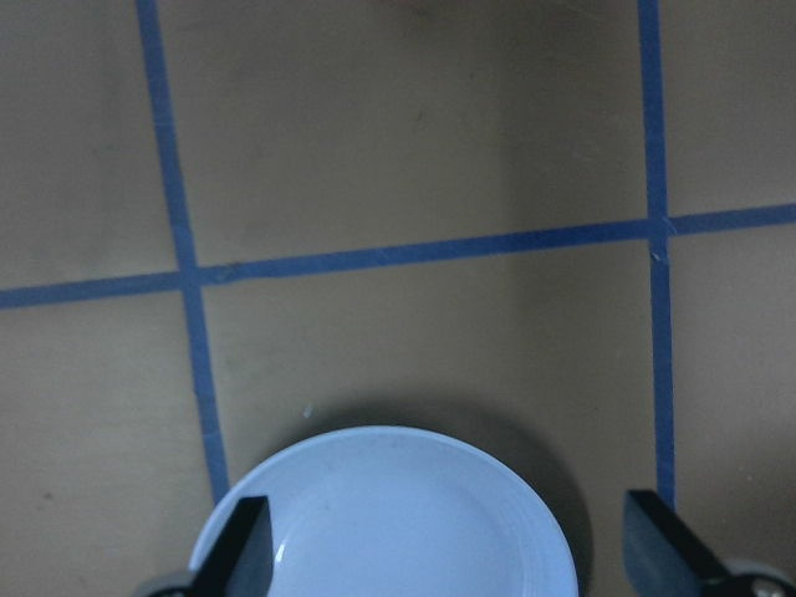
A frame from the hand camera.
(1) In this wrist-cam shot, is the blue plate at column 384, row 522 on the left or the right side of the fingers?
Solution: Left.
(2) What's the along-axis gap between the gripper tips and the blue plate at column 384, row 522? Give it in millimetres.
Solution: Approximately 142 mm.
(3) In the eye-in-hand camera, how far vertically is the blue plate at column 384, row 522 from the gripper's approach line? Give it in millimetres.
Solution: Down: 77 mm.
